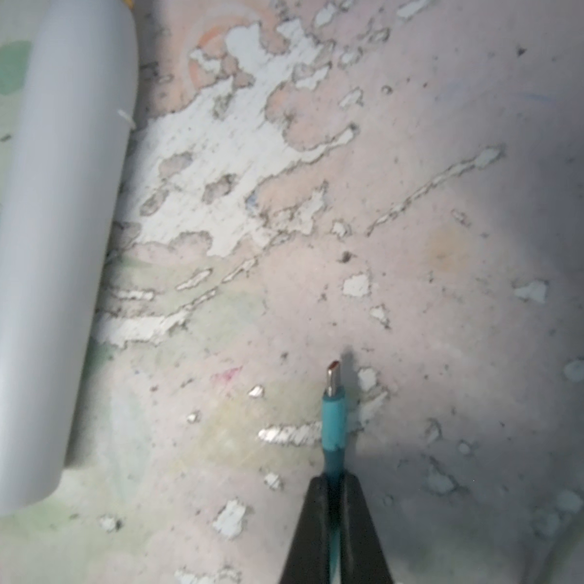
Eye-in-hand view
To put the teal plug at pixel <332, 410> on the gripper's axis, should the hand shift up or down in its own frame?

It's up.

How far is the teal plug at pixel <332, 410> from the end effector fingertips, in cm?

Distance is 2.3cm.

